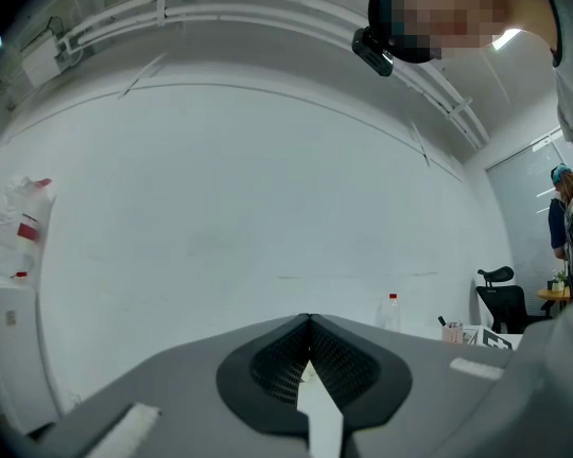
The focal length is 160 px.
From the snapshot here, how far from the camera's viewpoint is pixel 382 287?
61.5 cm

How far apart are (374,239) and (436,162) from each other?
134.9 centimetres

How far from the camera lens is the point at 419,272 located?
0.69 meters

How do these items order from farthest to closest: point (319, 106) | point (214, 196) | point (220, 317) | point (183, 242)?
point (319, 106) → point (214, 196) → point (183, 242) → point (220, 317)

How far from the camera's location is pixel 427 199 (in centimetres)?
89.1

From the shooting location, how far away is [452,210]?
3.199ft

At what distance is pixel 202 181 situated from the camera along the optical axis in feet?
1.92

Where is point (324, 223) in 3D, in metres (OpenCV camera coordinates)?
(0.155, -0.025, 0.648)

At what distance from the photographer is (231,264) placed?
52.3 centimetres

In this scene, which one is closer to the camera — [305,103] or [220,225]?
[220,225]

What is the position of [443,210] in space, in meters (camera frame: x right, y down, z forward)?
(1.224, -0.173, 0.922)

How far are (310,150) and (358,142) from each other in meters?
0.36

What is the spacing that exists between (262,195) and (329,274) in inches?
15.84

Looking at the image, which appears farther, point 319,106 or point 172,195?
point 319,106

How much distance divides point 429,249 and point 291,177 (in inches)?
36.51

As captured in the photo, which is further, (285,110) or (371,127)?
(371,127)

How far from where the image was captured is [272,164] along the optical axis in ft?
2.21

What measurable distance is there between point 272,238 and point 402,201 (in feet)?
2.62

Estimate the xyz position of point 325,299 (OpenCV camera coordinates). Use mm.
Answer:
(142, 266, 555)

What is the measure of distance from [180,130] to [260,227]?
60.2 cm

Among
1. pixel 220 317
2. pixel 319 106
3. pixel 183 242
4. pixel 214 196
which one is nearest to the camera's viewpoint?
pixel 220 317

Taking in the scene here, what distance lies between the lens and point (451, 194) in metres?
1.05

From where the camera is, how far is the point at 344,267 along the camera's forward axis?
60.8 centimetres
